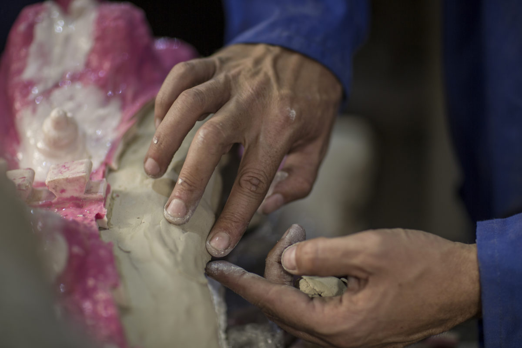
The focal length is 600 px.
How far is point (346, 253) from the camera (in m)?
0.361
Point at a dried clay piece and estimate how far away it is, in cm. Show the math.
Pixel: (321, 286)
Edges: (295, 284), (345, 287)
Size in pixels = √((345 - 295)² + (287 - 284)²) = 50 px
Physical size ≈ 3.3 cm
Depth = focal length × physical size / size in pixels = 600 × 3.3 / 50 = 39.6 cm
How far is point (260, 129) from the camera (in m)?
0.450
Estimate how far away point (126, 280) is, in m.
0.352
